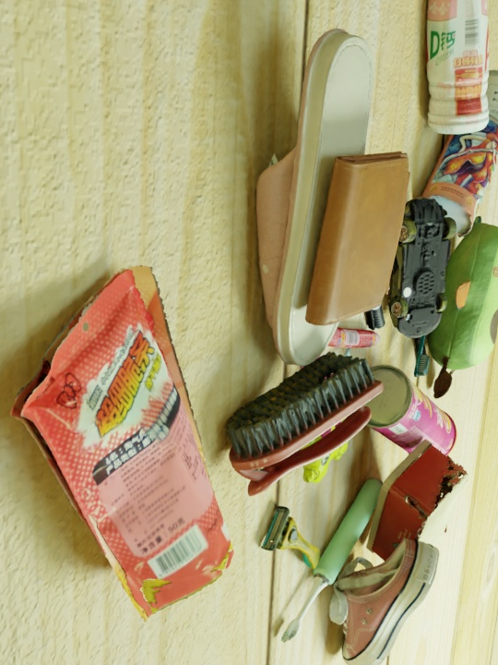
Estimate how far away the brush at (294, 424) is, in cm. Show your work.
Edges: (231, 466), (373, 375)
True size parallel to the image plane ≈ 14.1 cm
Apparent size = √((373 − 231)² + (466 − 375)²) = 169 px
Focal length ≈ 850 px
Depth = focal length × true size / apparent size = 850 × 14.1 / 169 = 70.9 cm
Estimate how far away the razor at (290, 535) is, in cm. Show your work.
Edges: (266, 530), (320, 553)
True size parallel to the image plane ≈ 5.8 cm
Apparent size = √((320 − 266)² + (553 − 530)²) = 59 px
Depth = focal length × true size / apparent size = 850 × 5.8 / 59 = 83.6 cm
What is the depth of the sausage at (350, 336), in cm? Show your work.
Edges: (330, 337), (377, 341)
True size parallel to the image plane ≈ 4.7 cm
Apparent size = √((377 − 330)² + (341 − 337)²) = 47 px
Depth = focal length × true size / apparent size = 850 × 4.7 / 47 = 85.0 cm
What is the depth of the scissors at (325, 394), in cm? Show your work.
Edges: (323, 355), (323, 437)
True size parallel to the image plane ≈ 7.9 cm
Apparent size = 437 − 355 = 82 px
Depth = focal length × true size / apparent size = 850 × 7.9 / 82 = 81.9 cm
